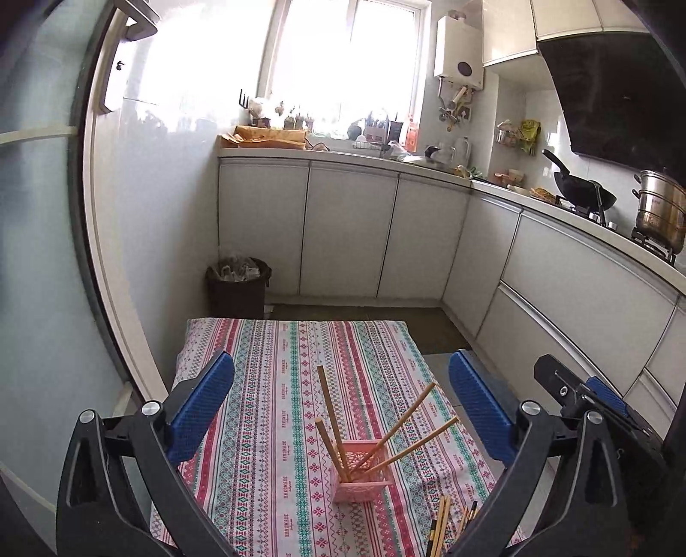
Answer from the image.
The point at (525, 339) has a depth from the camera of 81.3 centimeters.
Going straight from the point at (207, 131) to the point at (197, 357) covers 78.4 centimeters.
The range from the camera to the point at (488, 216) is 106.6 centimeters.
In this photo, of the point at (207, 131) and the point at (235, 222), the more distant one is the point at (235, 222).
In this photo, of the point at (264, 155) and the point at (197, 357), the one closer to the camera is the point at (197, 357).
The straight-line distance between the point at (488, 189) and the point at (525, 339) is 68.1 centimeters.
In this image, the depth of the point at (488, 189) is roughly 103.4 centimeters.
